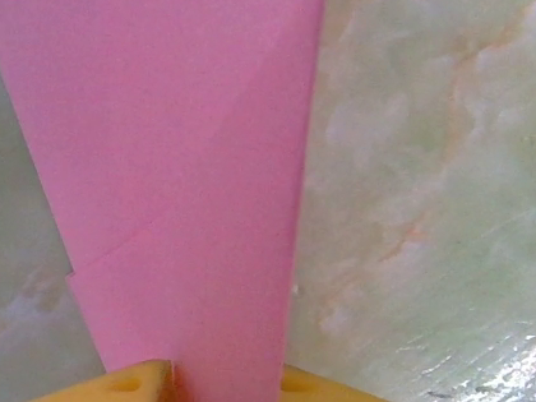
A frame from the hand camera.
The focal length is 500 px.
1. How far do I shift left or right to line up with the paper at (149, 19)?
0.015m to the left to line up with the paper at (149, 19).
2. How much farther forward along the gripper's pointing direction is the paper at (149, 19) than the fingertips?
0.054m from the fingertips.
